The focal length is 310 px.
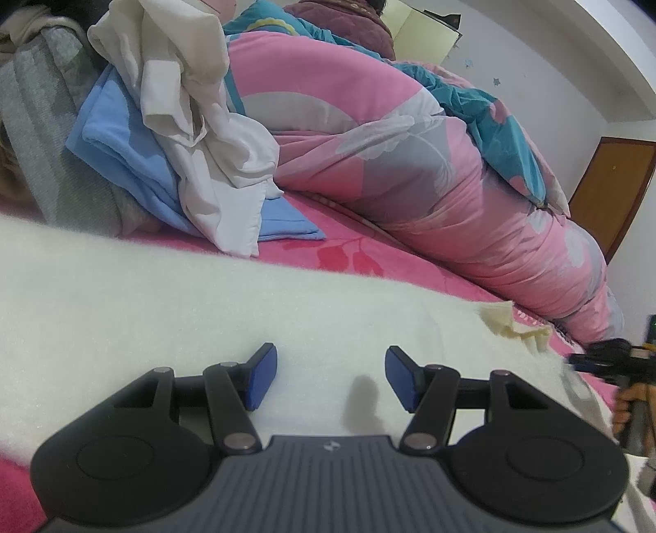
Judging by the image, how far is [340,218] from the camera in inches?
17.39

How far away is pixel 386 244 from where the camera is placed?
1.466 ft

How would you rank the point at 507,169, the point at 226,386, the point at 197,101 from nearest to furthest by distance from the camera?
the point at 226,386 → the point at 197,101 → the point at 507,169

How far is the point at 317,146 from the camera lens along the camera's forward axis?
0.402 m

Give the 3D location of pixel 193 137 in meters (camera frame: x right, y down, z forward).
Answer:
(-0.097, -0.103, 0.186)

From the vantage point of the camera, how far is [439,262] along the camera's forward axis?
49.9cm

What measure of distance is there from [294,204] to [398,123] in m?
0.187

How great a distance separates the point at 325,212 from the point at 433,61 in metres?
1.873

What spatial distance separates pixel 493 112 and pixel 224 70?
480 millimetres

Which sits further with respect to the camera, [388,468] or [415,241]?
[415,241]

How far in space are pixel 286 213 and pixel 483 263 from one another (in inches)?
13.49

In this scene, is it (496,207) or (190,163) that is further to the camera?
(496,207)

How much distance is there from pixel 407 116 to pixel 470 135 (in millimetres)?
142

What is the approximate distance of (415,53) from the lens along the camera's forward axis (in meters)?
1.534

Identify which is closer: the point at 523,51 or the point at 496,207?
the point at 496,207

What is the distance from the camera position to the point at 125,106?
5.00 inches

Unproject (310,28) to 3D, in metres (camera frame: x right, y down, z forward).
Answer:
(-0.041, -0.553, 0.500)

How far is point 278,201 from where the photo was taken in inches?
13.81

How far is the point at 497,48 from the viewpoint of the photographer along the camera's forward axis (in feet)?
5.406

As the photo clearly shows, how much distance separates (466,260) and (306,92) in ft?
1.190

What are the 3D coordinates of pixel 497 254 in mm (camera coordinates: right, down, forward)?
(285, -45, 462)

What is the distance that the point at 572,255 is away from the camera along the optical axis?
0.515 meters

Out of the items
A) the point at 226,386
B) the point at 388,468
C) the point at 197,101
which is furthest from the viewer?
the point at 197,101
